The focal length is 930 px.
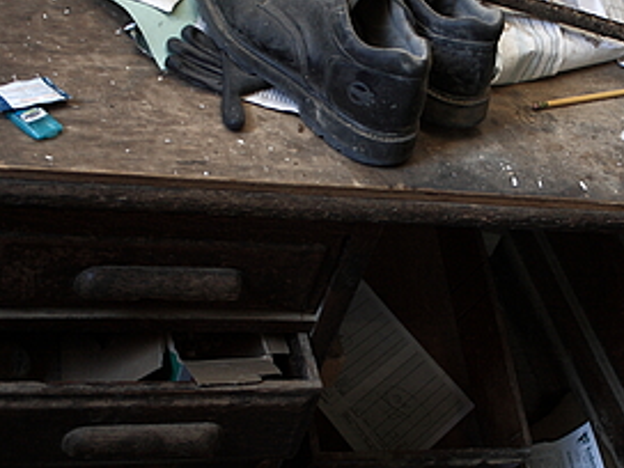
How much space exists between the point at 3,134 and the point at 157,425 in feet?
1.21

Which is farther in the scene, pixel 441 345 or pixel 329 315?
pixel 441 345

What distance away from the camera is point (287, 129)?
100cm

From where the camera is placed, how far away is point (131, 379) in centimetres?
109

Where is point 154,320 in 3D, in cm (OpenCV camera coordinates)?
(-17, 10, 107)

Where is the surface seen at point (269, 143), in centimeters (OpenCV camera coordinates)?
(-4, -9, 97)

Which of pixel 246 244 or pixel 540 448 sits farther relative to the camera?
pixel 540 448

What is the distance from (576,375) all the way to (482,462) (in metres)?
0.48

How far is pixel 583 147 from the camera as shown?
1121 mm

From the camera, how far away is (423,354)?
1.73 m

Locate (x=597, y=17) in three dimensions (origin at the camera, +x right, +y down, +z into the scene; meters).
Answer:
(0.39, -0.30, 1.24)

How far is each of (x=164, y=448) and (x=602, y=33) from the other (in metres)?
0.77

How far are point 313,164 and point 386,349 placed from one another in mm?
831

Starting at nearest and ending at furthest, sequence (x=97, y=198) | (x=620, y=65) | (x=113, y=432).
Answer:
(x=97, y=198)
(x=113, y=432)
(x=620, y=65)

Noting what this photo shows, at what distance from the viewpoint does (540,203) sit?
3.33ft

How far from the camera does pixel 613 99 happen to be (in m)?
1.24

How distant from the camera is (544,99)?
1189 millimetres

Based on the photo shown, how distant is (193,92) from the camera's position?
1.01 m

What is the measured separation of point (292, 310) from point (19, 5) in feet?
1.47

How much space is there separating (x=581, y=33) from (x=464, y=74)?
0.36 m

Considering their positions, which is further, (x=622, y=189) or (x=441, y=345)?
(x=441, y=345)

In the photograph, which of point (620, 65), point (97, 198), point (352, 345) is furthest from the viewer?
point (352, 345)

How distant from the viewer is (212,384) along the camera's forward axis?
104cm
